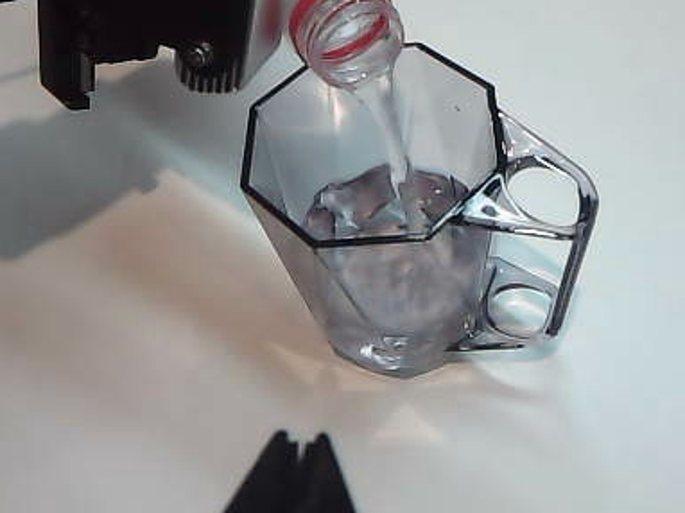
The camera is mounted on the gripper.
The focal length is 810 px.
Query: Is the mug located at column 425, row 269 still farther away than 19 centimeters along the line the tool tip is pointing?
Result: No
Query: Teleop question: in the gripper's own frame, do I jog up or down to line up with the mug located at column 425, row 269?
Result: Down
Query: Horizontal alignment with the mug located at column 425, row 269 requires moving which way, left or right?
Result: Right
